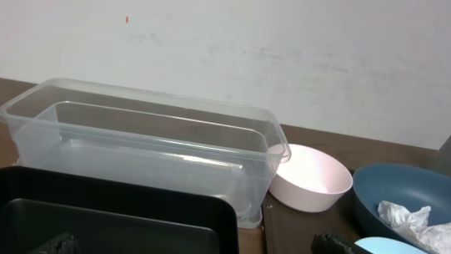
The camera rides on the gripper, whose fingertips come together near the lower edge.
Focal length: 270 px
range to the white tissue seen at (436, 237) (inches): 11
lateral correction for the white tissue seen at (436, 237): right
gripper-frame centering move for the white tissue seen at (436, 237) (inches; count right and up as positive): [10, -6]
